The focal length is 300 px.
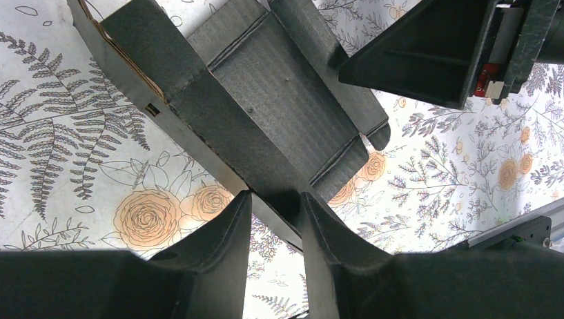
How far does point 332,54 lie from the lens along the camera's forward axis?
0.22m

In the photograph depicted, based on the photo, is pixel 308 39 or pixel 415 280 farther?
pixel 308 39

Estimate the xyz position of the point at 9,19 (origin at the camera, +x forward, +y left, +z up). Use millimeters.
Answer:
(148, 137, 70)

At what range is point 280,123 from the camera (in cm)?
20.9

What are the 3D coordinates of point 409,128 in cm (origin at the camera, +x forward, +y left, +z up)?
(28.0, -12.0, 3.0)

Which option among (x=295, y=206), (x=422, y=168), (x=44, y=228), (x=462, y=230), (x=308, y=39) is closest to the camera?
(x=295, y=206)

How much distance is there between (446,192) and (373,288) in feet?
1.05

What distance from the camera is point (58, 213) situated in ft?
0.55

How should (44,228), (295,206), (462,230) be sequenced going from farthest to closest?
(462,230)
(44,228)
(295,206)

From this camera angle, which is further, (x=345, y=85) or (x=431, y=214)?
(x=431, y=214)

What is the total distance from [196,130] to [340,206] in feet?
0.56

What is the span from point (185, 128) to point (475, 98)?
320 mm

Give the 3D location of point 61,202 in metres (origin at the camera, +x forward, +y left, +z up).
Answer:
(0.168, 0.126, -0.025)

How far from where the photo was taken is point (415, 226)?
0.993 ft

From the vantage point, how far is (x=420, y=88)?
7.02 inches

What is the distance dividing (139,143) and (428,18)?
0.18m

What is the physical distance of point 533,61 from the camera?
0.468 feet

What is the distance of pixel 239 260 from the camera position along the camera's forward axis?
95mm

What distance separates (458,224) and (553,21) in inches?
9.74

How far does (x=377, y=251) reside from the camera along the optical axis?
0.08m

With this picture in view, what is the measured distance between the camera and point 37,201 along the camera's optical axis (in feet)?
0.53

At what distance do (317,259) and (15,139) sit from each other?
0.568 feet
